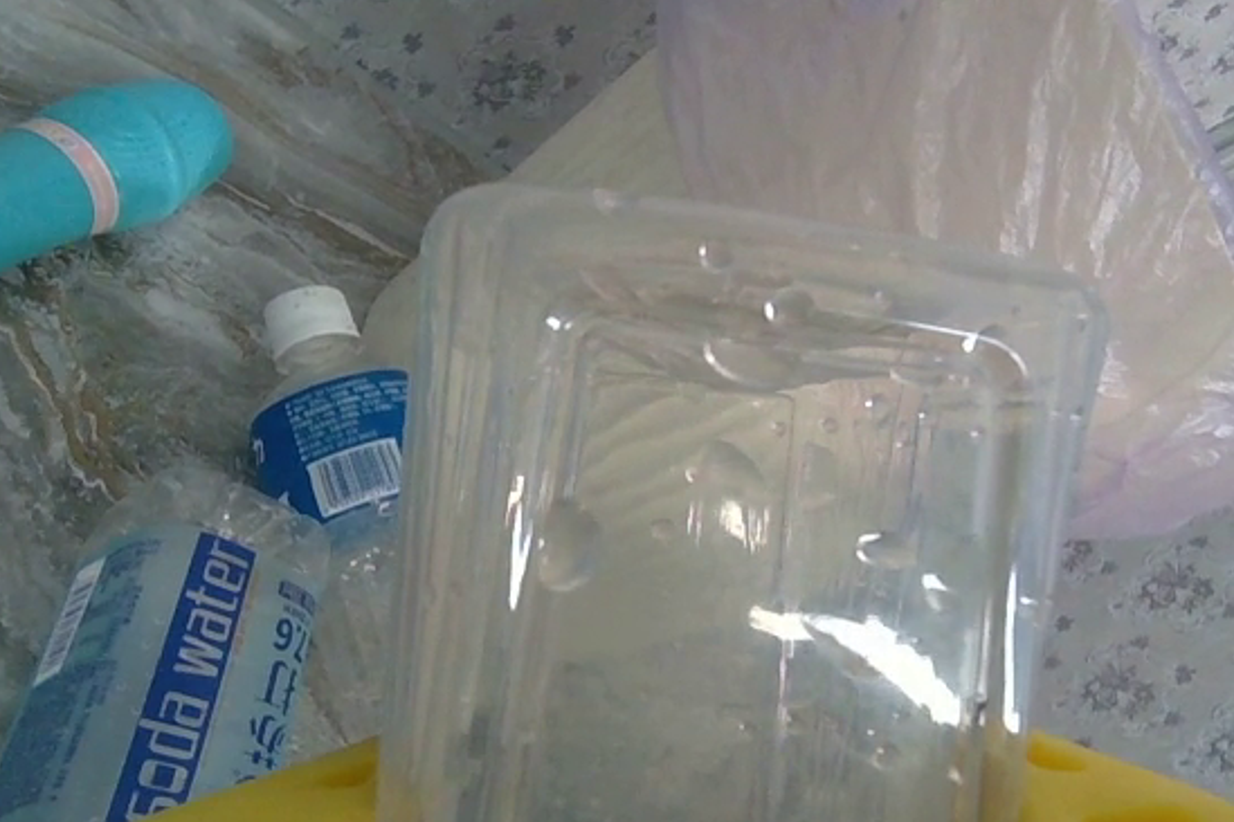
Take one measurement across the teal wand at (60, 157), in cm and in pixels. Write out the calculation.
Actual size ≈ 4.3 cm
Opposite edges: (43, 109), (89, 236)
Apparent size = √((89 − 43)² + (236 − 109)²) = 135 px
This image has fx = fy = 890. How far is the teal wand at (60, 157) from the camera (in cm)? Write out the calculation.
Distance = focal length × actual size ÷ apparent size = 890 × 4.3 ÷ 135 = 28.3 cm
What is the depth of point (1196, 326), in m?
0.213
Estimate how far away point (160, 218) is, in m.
0.303
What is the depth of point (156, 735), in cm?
20.3
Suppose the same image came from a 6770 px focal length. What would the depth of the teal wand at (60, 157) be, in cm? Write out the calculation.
Distance = focal length × actual size ÷ apparent size = 6770 × 4.3 ÷ 135 = 215.6 cm
